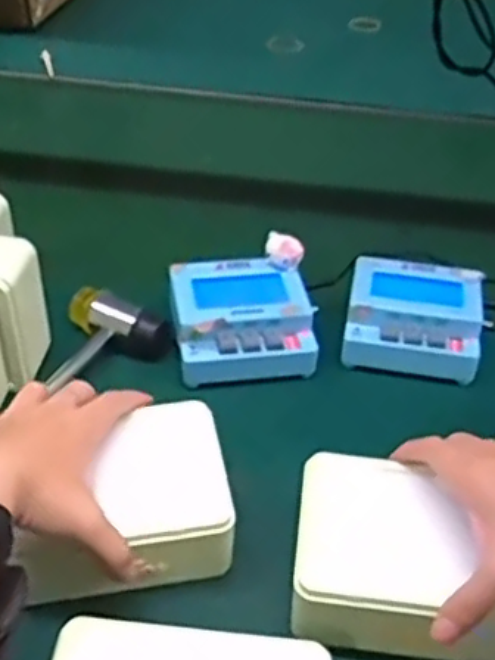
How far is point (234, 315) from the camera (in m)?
0.636
